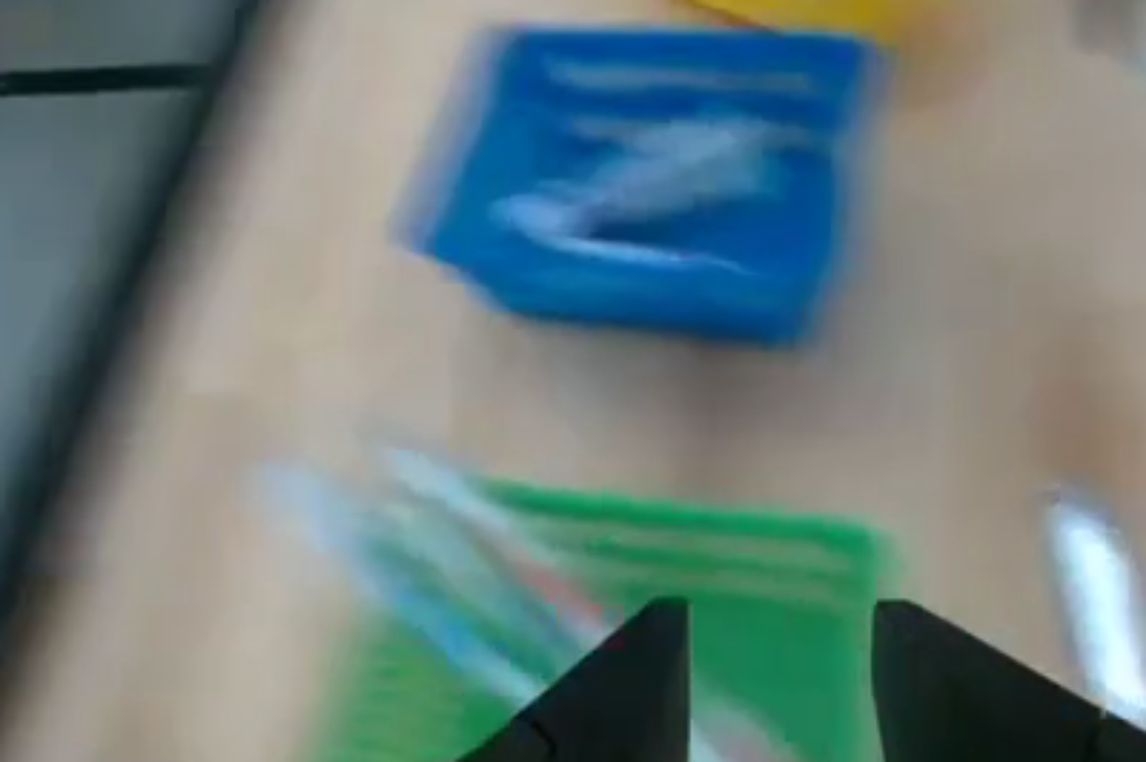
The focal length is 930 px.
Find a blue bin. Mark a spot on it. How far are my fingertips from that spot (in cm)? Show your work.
Where the fingertips would meet: at (786, 649), depth: about 11.0 cm
Blue bin: at (568, 87), depth: about 38.2 cm
Ahead = object depth - fingertip depth = 38.2 - 11.0 = 27.2 cm
Right of the fingertips: about -6.5 cm
Down from the fingertips: about -18.4 cm
Total distance = sqrt(ahead^2 + right^2 + down^2) = sqrt(27.2^2 + (-6.5)^2 + (-18.4)^2) = 33.5 cm
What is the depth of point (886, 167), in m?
0.384
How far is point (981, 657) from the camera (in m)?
0.087
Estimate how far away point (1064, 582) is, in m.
0.300
